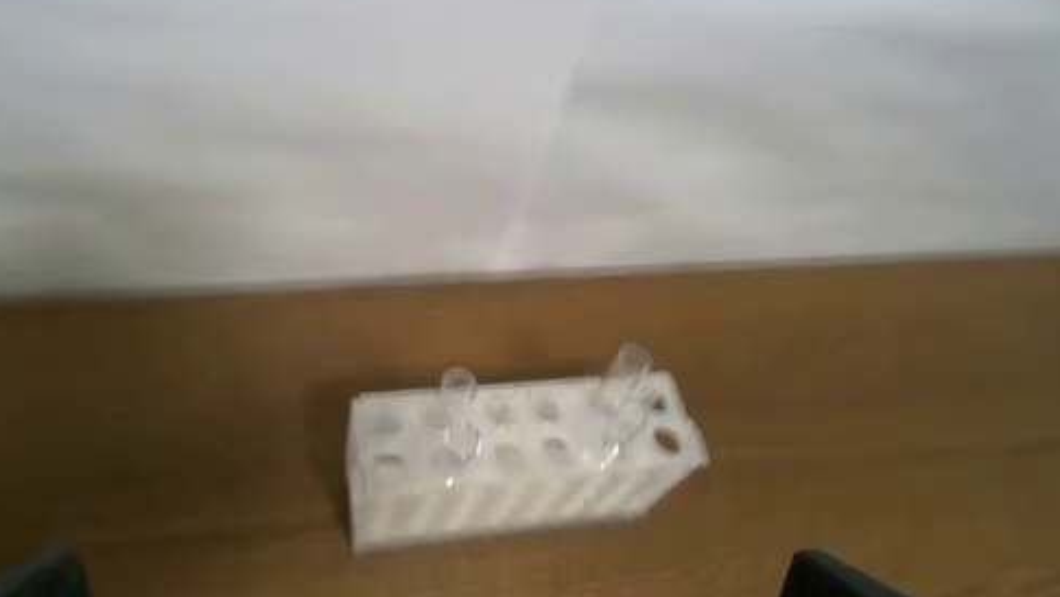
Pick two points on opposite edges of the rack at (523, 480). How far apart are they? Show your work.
True span ≈ 18.8 cm
Opposite edges: (349, 474), (701, 435)
Span in pixels = √((701 − 349)² + (474 − 435)²) = 354 px
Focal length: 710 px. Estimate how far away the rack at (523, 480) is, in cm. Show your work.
Distance = focal length × true span / span in pixels = 710 × 18.8 / 354 = 37.7 cm
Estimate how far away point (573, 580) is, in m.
0.418
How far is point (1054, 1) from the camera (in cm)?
39.2
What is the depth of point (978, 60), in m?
0.421
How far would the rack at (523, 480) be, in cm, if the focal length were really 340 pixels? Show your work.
Distance = focal length × true span / span in pixels = 340 × 18.8 / 354 = 18.1 cm
